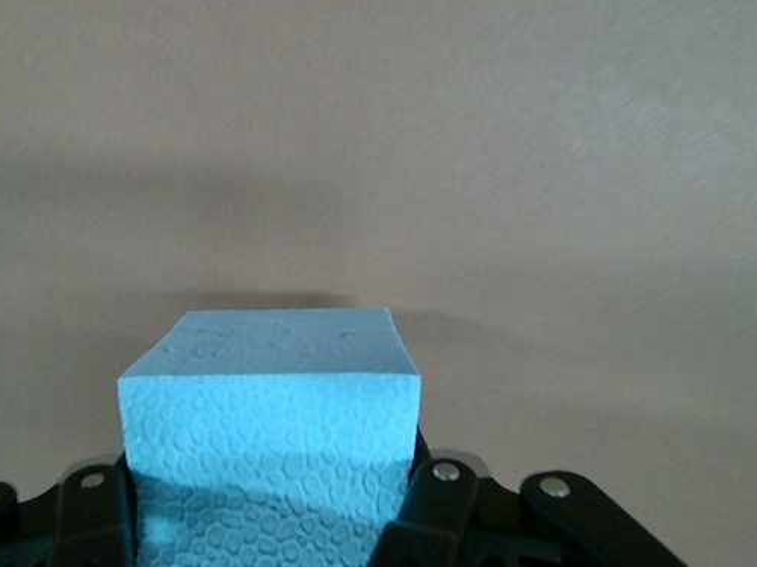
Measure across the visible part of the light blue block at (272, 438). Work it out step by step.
Actual size ≈ 5.5 cm
Endpoints: (124, 438), (414, 438)
Apparent size = 414 − 124 = 290 px
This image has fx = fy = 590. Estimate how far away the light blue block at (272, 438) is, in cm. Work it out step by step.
Depth = focal length × actual size ÷ apparent size = 590 × 5.5 ÷ 290 = 11.2 cm
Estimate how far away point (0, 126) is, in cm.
20.4
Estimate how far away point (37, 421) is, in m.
0.211
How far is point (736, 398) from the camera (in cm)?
20.2
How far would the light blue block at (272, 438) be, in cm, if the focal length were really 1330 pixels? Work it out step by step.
Depth = focal length × actual size ÷ apparent size = 1330 × 5.5 ÷ 290 = 25.2 cm
